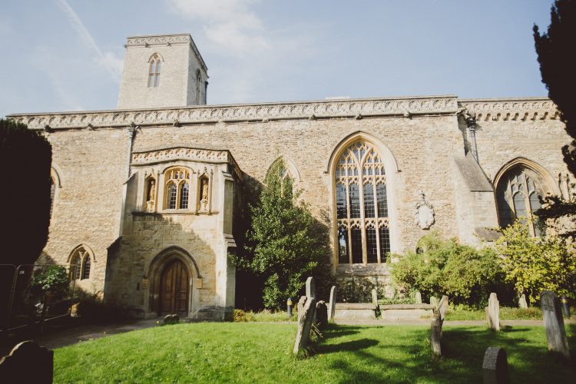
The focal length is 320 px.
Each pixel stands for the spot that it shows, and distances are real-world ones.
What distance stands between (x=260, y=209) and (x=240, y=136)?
4665 mm

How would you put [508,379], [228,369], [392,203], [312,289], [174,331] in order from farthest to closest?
[392,203] → [312,289] → [174,331] → [228,369] → [508,379]

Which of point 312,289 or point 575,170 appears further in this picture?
point 312,289

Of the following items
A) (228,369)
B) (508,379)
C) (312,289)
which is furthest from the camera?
(312,289)

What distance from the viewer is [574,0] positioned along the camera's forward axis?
6.62 metres

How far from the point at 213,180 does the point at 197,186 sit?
0.62m

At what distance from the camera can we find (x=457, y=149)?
607 inches

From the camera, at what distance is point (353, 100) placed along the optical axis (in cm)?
1634

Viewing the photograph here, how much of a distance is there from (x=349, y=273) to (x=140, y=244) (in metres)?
8.67

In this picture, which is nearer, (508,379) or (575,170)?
(508,379)

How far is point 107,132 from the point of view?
16.6 metres

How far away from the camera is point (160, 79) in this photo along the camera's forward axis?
21844mm

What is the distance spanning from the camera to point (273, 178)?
46.3 feet

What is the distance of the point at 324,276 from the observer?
14336mm

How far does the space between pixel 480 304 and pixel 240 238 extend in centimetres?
933

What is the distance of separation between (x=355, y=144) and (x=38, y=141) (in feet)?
42.7

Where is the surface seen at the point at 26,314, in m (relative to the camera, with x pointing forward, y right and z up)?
(10.97, -8.89, -4.16)

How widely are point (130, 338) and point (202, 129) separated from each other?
36.4 feet

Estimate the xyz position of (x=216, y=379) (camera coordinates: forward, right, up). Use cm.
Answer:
(534, -119, -311)

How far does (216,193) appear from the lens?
40.3 feet

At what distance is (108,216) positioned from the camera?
1540cm

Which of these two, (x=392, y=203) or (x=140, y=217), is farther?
(x=392, y=203)

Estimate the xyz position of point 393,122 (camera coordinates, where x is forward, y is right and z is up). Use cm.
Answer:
(1611, 527, 347)
